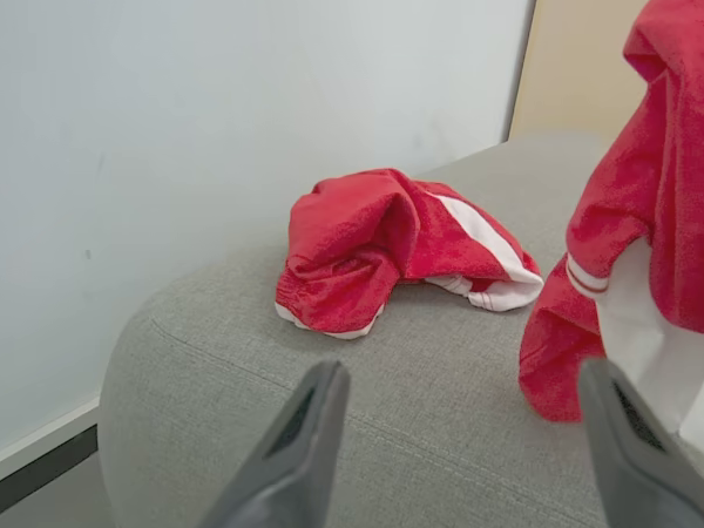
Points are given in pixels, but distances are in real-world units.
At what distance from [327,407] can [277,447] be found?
0.040ft

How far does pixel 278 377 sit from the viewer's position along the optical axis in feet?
1.27

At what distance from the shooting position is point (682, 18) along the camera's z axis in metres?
0.20

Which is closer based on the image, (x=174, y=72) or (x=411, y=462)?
(x=411, y=462)

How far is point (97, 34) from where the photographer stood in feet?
2.03

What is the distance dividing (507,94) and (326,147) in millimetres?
773

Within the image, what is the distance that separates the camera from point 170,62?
2.276 ft

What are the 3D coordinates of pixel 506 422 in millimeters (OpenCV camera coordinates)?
(95, 98, 333)

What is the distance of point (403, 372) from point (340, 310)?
0.195ft

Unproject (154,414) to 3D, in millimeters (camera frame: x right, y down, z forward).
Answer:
(-139, 109, 423)

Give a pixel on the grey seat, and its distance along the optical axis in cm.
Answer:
[426, 471], 32.7 cm

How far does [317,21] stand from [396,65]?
235 mm

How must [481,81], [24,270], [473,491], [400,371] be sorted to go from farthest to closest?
[481,81]
[24,270]
[400,371]
[473,491]

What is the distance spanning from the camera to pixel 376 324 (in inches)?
16.08

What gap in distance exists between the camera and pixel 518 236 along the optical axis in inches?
21.17

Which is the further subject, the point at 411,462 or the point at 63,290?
the point at 63,290

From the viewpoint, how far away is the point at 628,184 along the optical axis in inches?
8.94

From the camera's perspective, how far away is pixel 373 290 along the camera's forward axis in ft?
1.29
